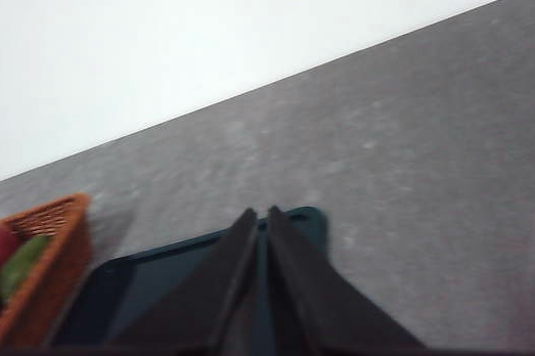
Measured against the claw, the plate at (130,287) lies left.
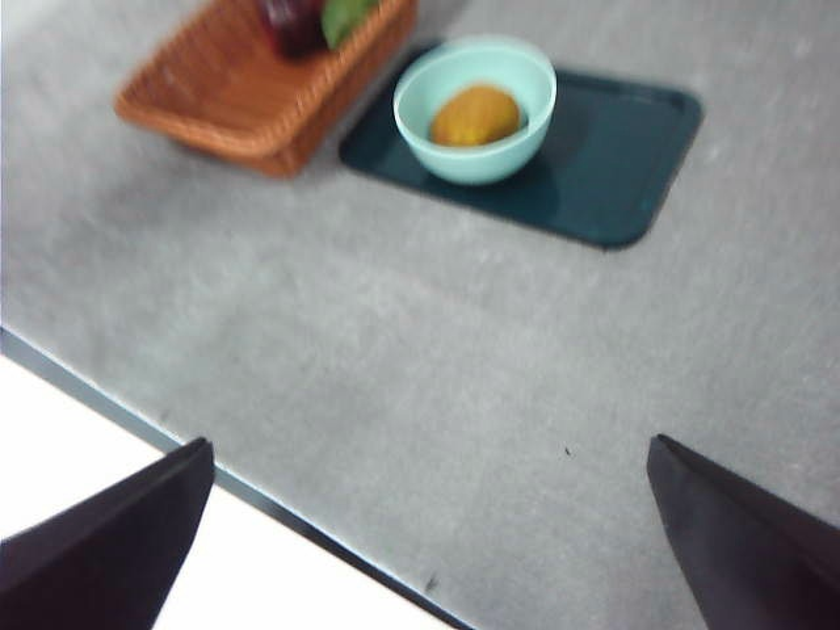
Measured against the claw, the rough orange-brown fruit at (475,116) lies right.
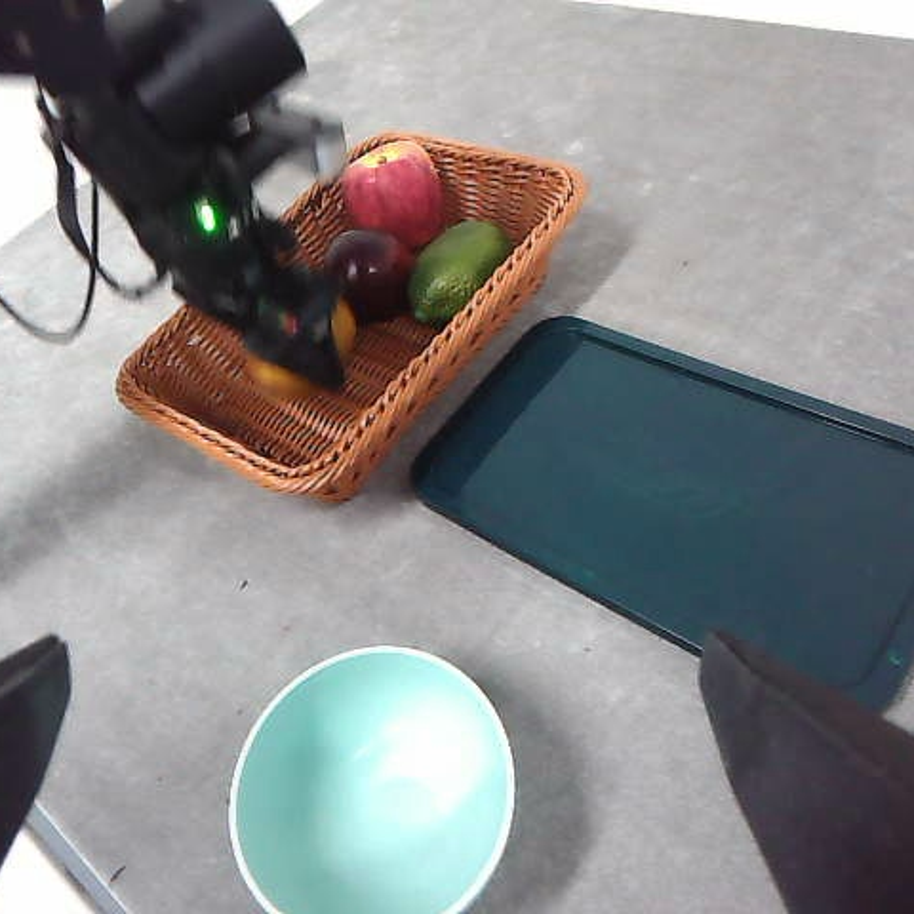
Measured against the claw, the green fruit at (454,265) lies right.
